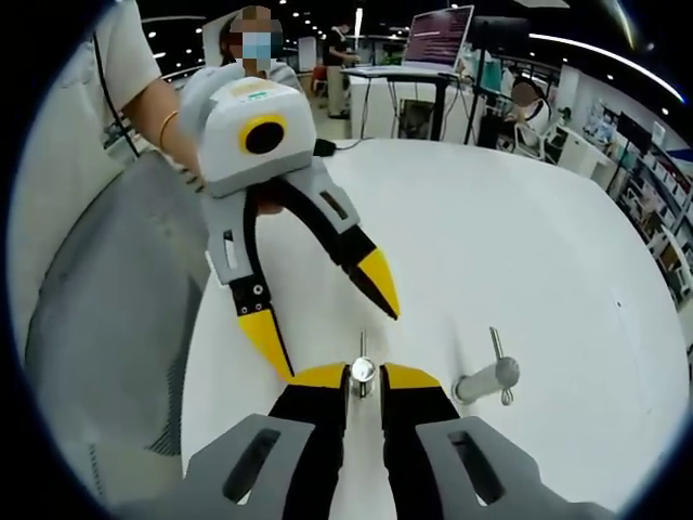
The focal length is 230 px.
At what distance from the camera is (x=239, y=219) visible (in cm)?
12.9

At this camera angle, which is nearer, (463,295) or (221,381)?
(221,381)

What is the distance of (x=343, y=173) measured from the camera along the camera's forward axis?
353 mm

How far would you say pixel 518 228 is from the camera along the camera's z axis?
0.276 metres

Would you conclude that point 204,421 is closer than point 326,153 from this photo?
Yes

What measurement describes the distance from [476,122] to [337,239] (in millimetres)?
2122

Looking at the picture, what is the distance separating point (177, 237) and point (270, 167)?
0.172m

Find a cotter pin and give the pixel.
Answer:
(363,347)

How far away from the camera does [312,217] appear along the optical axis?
158 millimetres

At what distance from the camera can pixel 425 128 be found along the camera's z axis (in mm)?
1856

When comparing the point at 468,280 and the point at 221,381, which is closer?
the point at 221,381

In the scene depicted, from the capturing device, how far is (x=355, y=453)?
0.403 ft

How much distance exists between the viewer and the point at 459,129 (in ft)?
5.161

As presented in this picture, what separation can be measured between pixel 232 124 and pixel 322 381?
4.96 inches

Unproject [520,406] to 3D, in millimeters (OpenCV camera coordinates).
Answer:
(140, 124, 132)

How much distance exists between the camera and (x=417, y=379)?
0.088 metres

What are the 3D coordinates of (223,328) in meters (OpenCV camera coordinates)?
(-0.127, 0.061, 0.183)

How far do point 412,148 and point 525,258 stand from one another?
319mm
